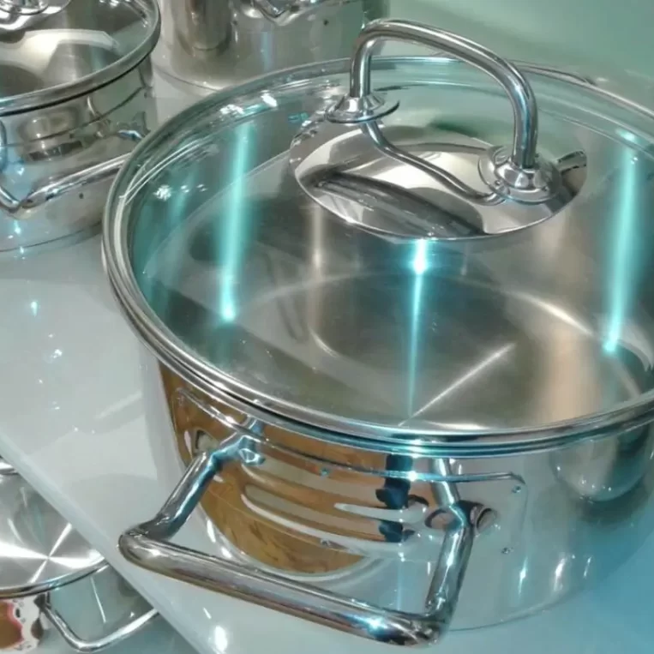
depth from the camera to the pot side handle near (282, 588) ~487 mm.
